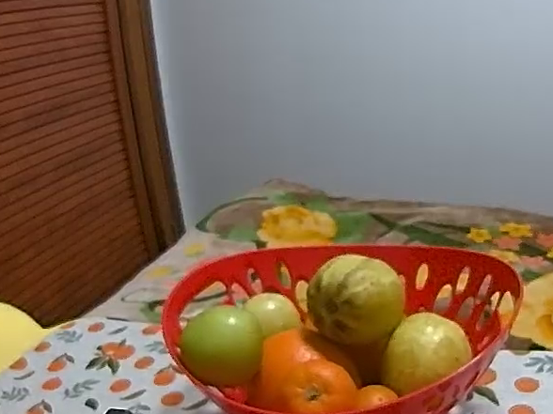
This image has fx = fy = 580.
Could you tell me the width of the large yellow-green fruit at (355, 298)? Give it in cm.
6.1 cm.

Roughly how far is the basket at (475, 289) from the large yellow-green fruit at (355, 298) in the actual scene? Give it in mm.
123 mm.

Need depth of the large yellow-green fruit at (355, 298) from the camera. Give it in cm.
35.3 cm.

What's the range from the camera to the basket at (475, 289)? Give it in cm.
43.7 cm.

